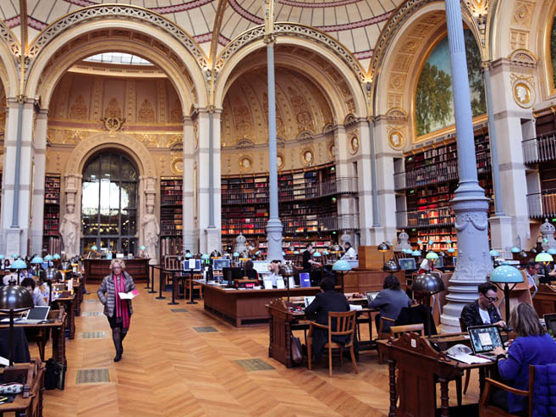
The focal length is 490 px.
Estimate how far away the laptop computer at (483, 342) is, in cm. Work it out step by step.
Opposite edges: (469, 340), (502, 340)
Real size: about 25.7 cm
Size in the image = 502 - 469 = 33 px
Distance from the camera = focal length * real size / size in the image = 490 * 25.7 / 33 = 381.6 cm
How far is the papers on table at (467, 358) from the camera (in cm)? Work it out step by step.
Opposite edges: (448, 355), (490, 362)
Real size: about 31.4 cm
Size in the image = sqrt((490 - 448)^2 + (362 - 355)^2) = 43 px
Distance from the camera = focal length * real size / size in the image = 490 * 31.4 / 43 = 357.8 cm
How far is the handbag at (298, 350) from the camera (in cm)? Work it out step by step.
Opposite edges: (296, 337), (298, 364)
Real size: about 35.4 cm
Size in the image = sqrt((298 - 296)^2 + (364 - 337)^2) = 27 px
Distance from the camera = focal length * real size / size in the image = 490 * 35.4 / 27 = 642.4 cm
